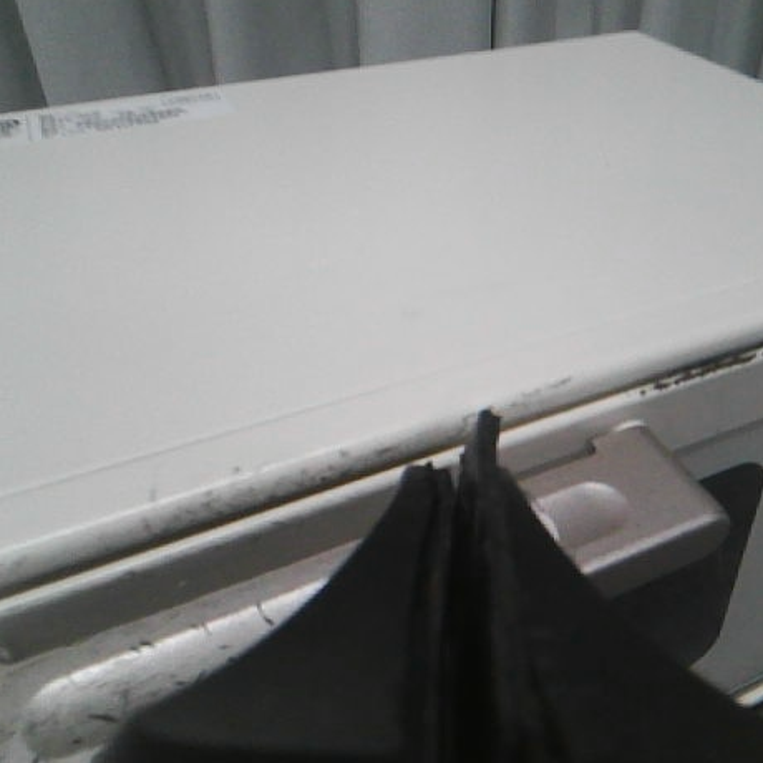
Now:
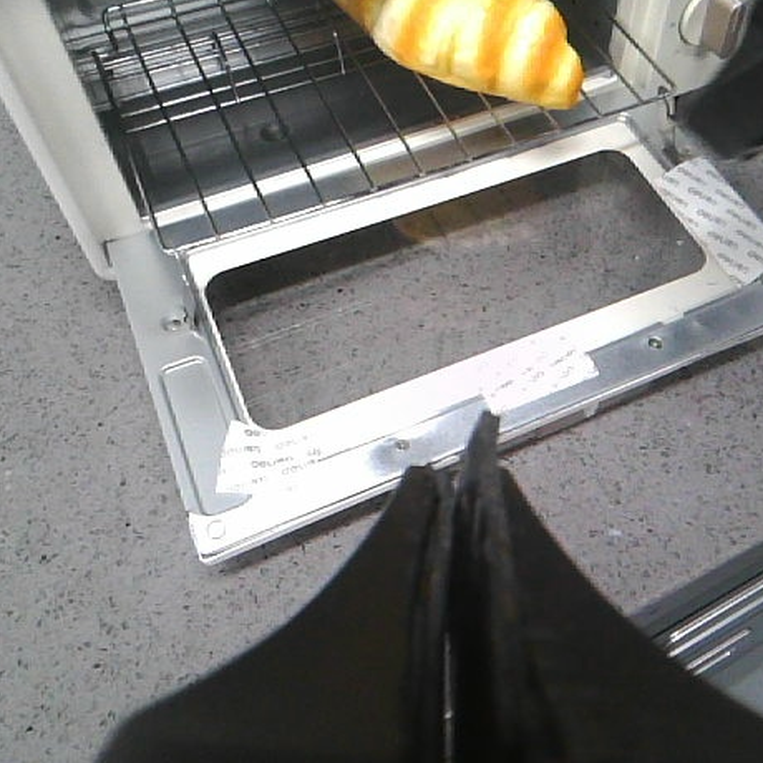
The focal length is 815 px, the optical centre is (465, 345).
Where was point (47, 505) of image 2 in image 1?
out of view
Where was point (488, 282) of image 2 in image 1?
out of view
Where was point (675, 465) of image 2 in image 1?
out of view
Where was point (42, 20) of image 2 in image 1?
out of view
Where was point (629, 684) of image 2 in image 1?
on the gripper
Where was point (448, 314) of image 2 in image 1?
out of view
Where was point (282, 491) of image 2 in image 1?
out of view
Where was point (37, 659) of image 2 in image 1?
out of view
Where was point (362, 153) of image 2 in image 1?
out of view
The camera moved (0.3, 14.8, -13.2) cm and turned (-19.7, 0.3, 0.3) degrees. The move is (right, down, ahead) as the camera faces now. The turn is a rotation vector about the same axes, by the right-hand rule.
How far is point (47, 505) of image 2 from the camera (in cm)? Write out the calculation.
In image 1: out of view, so can't triangulate
Estimated depth: about 34.3 cm
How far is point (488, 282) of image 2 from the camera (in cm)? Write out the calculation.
In image 1: out of view, so can't triangulate
Estimated depth: about 41.4 cm
